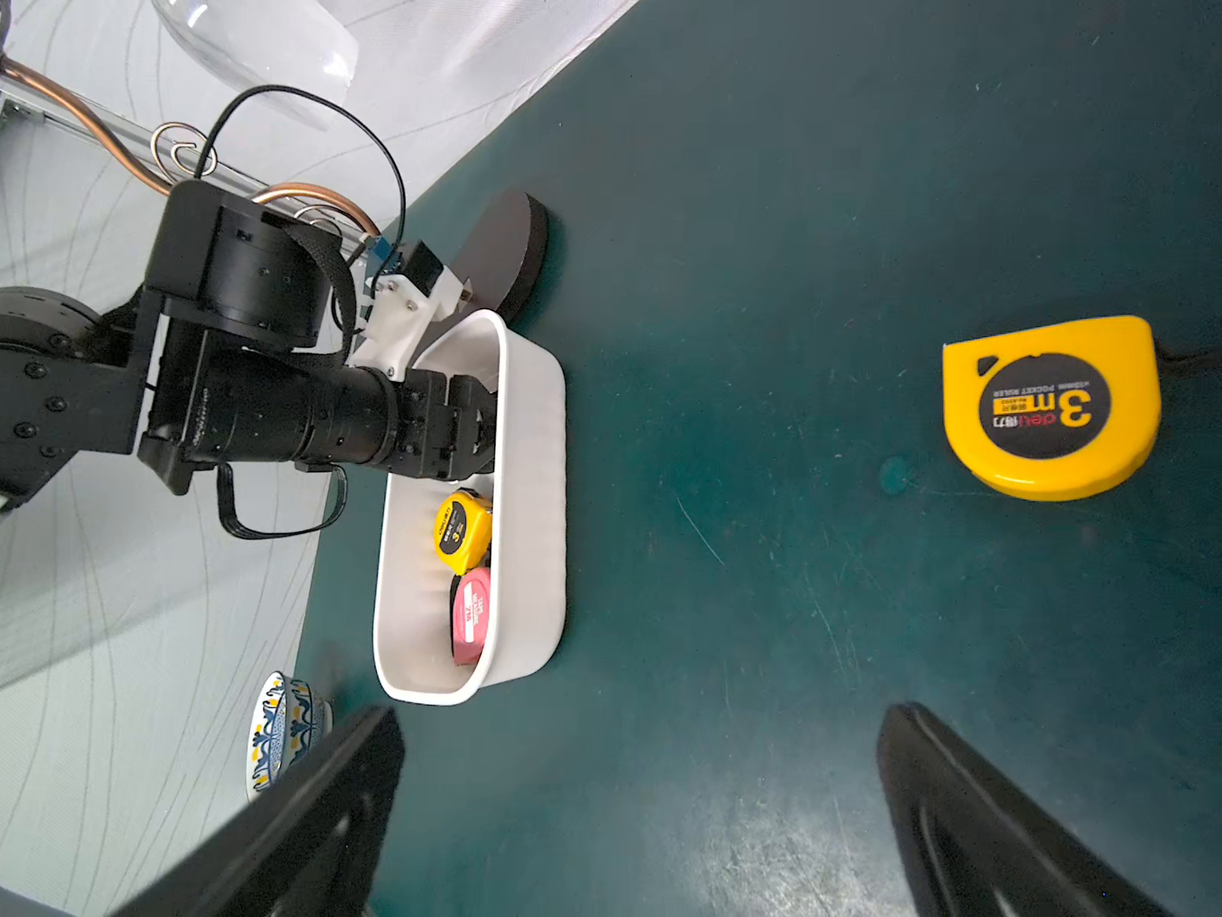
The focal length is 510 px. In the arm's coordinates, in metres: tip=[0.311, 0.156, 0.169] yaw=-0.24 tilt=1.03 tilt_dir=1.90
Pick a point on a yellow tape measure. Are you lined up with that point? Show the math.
Yellow tape measure: pixel (463, 529)
Going straight down, the gripper lands at: (892, 694)
Gap right in the image ≈ -0.293 m
Gap up in the image ≈ 0.095 m
Image right, in the arm's axes = (cos(yaw), sin(yaw)) = (cos(-0.24), sin(-0.24)) = (0.971, -0.238)
Image up, in the arm's axes = (-sin(yaw), cos(yaw)) = (0.238, 0.971)
Move = gap right × image right + gap up × image up = -0.293 × (0.971, -0.238) + 0.095 × (0.238, 0.971) = (-0.262, 0.162) m
Target = tip + move = (0.311, 0.156) + (-0.262, 0.162) = (0.049, 0.318) m
Distance to move = √((-0.262)² + 0.162²) = 0.308 m
Lined up (within 0.02 m)? 0.308 ≥ 0.02, so no
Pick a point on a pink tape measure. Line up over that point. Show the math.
Pink tape measure: pixel (473, 617)
Going straight down, the gripper lands at: (892, 694)
Gap right in the image ≈ -0.278 m
Gap up in the image ≈ 0.034 m
Image right, in the arm's axes = (cos(yaw), sin(yaw)) = (cos(-0.24), sin(-0.24)) = (0.971, -0.238)
Image up, in the arm's axes = (-sin(yaw), cos(yaw)) = (0.238, 0.971)
Move = gap right × image right + gap up × image up = -0.278 × (0.971, -0.238) + 0.034 × (0.238, 0.971) = (-0.262, 0.099) m
Target = tip + move = (0.311, 0.156) + (-0.262, 0.099) = (0.049, 0.255) m
Distance to move = √((-0.262)² + 0.099²) = 0.280 m
Lined up before the move (within 0.02 m)? 0.280 ≥ 0.02, so no
